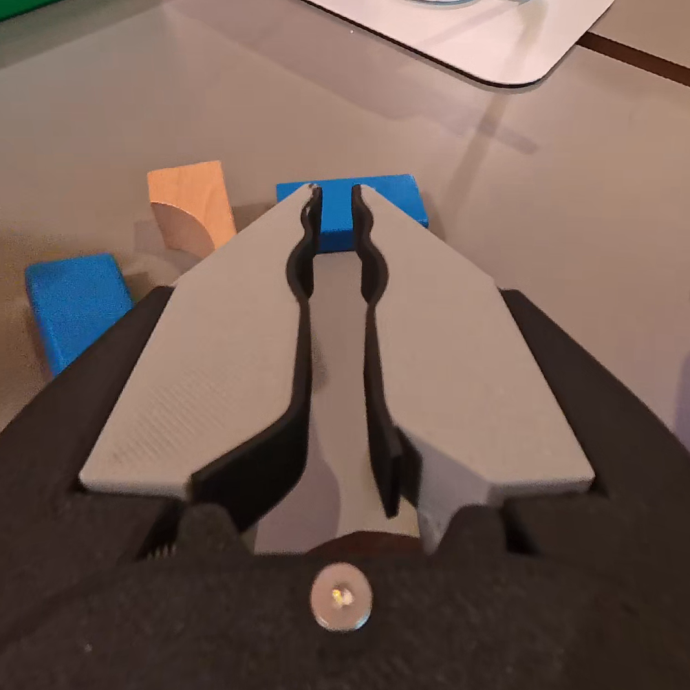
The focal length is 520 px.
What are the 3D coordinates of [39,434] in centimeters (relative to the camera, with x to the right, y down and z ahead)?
(-4.1, 1.1, 7.2)

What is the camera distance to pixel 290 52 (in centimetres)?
28.0

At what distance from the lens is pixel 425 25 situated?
0.963ft

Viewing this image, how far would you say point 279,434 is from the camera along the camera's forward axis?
0.240 ft

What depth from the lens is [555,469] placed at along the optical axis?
7.0 centimetres

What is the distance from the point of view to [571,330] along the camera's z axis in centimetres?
20.6

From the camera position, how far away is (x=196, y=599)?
0.055 meters

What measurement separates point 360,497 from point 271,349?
103 mm

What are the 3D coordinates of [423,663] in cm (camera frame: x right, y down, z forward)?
(0.7, 2.7, 5.2)

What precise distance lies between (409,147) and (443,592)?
22.9 cm

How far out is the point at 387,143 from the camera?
0.249 meters

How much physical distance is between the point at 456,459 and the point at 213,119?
237 millimetres

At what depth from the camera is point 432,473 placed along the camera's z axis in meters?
0.072

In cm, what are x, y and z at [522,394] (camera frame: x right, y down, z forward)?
(2.6, 0.6, 7.9)

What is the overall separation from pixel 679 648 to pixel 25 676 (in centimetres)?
5.7

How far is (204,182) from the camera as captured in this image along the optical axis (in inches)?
7.52
